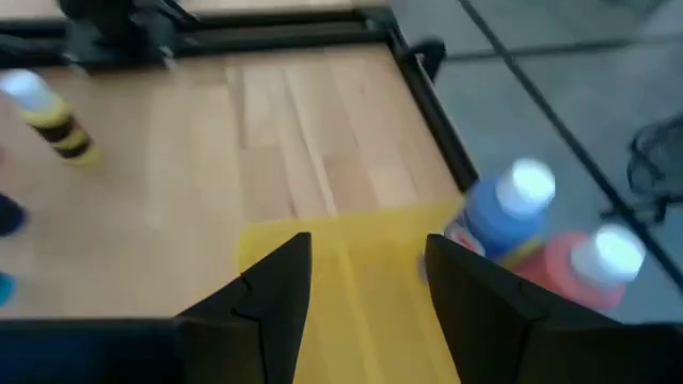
Q1. Taking rightward in the camera view as positive, is the sideways position of the blue bottle seen at (506, 213) minus that of the gripper positive or negative?
A1. positive

Q2. Which side of the blue bottle seen at (506, 213) do I put my fingers on to slide it closer to the gripper, left or right, in the camera view?
A2. right

